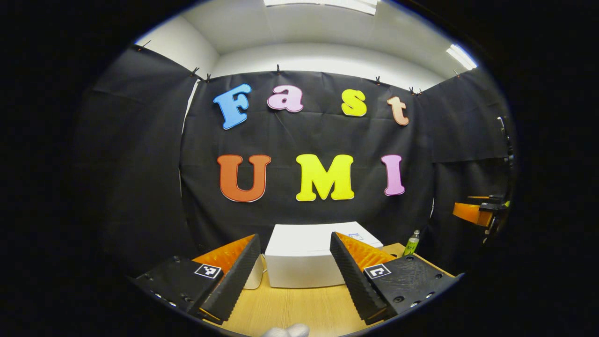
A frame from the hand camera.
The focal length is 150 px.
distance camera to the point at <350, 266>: 8 cm
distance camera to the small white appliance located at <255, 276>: 42 cm
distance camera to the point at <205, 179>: 73 cm
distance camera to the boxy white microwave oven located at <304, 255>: 38 cm
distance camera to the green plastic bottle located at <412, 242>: 48 cm
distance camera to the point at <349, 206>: 82 cm
